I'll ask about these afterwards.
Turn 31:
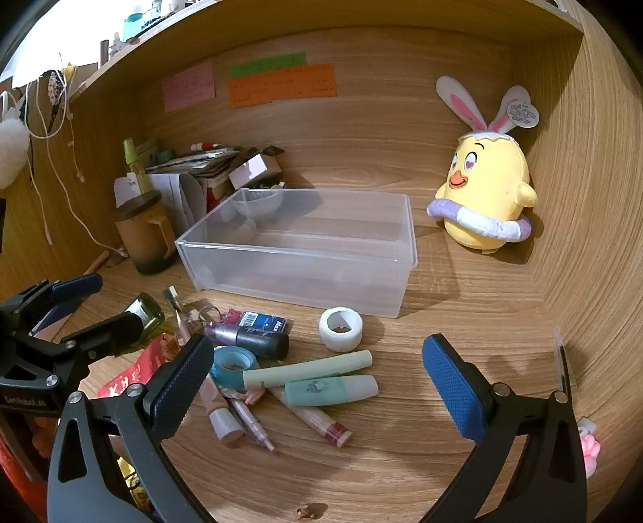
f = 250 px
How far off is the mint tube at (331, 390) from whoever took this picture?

16.8 cm.

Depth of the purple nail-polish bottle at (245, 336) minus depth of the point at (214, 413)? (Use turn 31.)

5.7 cm.

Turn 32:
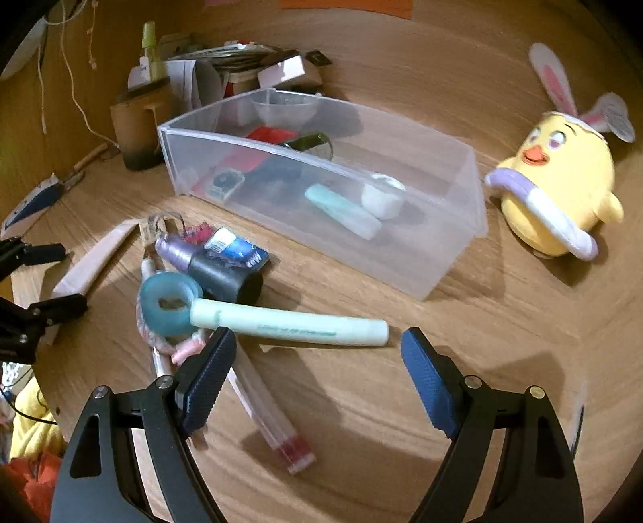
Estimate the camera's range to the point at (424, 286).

15.5 cm.

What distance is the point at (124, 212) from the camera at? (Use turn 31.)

27.6 cm.

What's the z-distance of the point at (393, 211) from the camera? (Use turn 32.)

12.7 cm.

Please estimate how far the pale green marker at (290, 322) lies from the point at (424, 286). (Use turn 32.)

9.2 cm.

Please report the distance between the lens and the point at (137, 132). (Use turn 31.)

41.9 cm.

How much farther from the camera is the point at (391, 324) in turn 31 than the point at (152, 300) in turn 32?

12.2 cm.

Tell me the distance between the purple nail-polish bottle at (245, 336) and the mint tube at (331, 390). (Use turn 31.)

9.3 cm.

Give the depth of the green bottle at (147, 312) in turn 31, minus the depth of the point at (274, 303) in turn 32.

6.0 cm.

